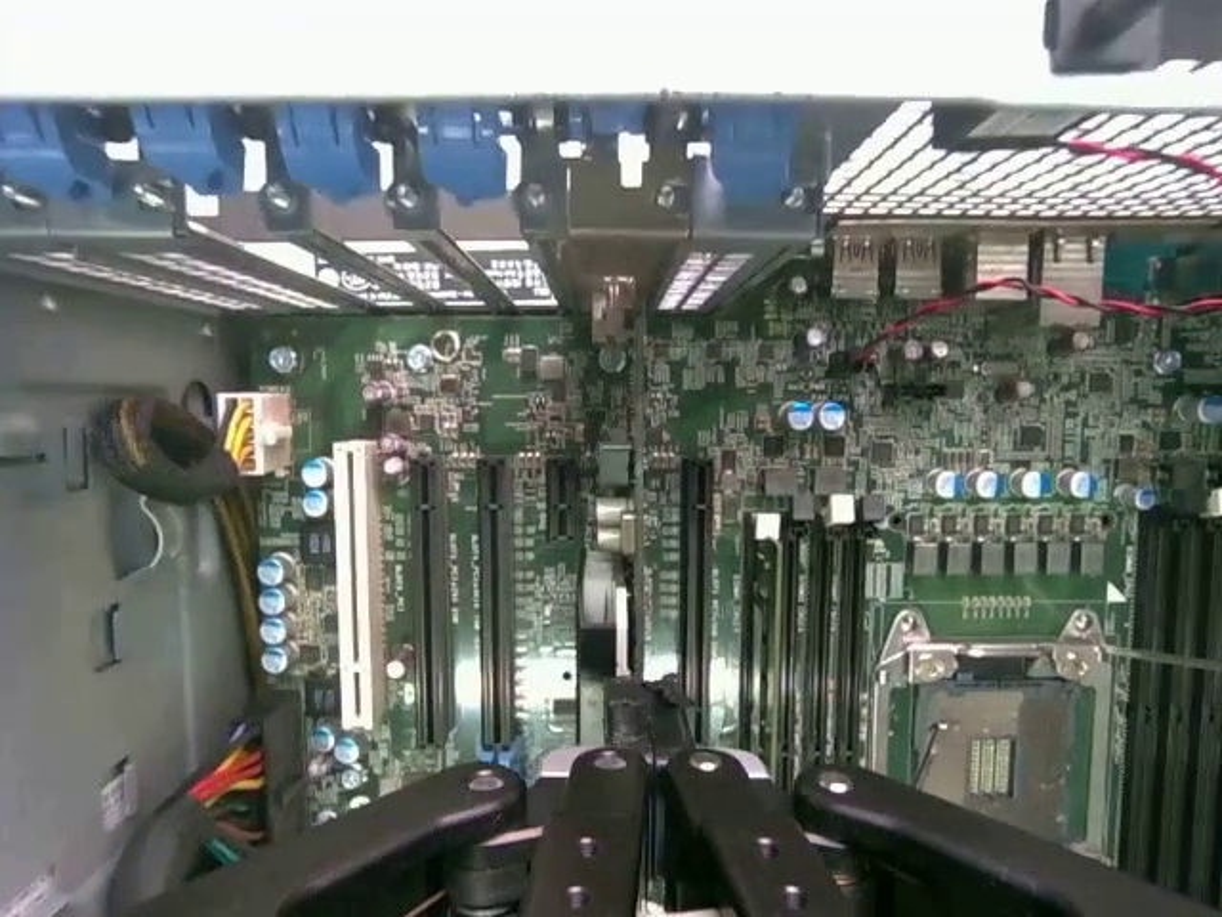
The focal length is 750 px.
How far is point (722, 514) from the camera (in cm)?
23.1
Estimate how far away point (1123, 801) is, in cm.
23.9
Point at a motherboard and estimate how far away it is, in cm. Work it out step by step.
Pixel: (871, 553)
Endpoints: (261, 526), (1134, 568)
Apparent span = √((1134 − 261)² + (568 − 526)²) = 874 px
Actual span ≈ 27.2 cm
Distance from the camera = focal length × actual span ÷ apparent span = 750 × 27.2 ÷ 874 = 23.3 cm
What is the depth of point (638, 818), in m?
0.091
